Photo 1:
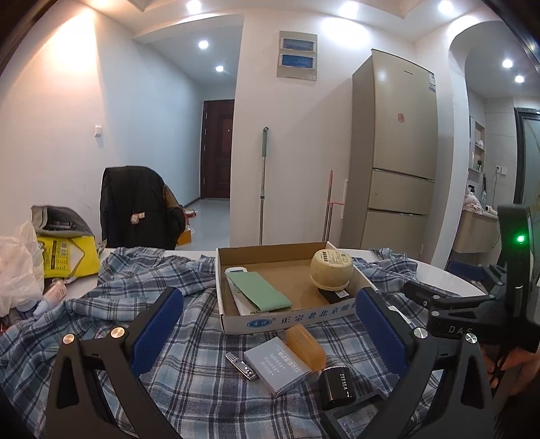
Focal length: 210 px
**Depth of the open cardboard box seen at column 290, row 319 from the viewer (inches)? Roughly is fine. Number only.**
10

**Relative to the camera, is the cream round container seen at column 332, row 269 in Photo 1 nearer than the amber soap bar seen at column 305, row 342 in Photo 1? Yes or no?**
no

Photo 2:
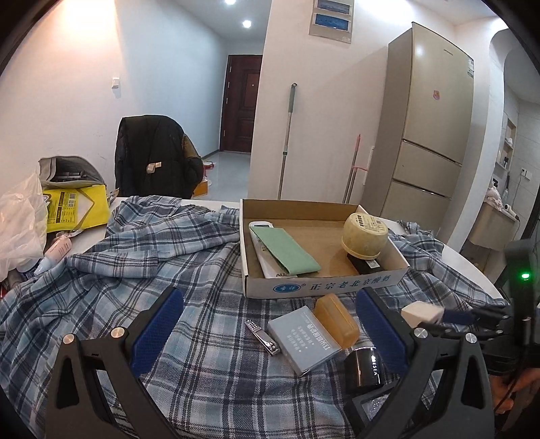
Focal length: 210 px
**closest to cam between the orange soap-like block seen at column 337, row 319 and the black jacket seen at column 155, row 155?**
orange soap-like block

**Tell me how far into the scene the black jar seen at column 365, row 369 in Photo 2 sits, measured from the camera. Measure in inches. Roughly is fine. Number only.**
5

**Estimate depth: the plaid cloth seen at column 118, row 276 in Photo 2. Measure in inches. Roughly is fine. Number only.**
8

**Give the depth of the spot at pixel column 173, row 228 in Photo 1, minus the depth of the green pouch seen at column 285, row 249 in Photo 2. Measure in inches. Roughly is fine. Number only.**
41

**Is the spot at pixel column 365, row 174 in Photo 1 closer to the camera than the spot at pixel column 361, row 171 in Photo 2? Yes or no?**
yes

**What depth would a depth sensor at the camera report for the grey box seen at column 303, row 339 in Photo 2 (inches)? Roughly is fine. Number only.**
7

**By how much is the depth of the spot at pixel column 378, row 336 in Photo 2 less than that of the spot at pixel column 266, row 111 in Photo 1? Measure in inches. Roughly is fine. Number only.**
54

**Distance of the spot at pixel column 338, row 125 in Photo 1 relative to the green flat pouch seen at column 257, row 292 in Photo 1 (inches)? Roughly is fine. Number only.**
62

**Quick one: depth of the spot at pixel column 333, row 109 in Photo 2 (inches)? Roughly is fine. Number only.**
52

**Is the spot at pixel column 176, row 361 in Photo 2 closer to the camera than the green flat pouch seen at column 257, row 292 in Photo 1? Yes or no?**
yes

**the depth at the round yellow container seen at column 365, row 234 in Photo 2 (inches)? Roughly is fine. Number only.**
11

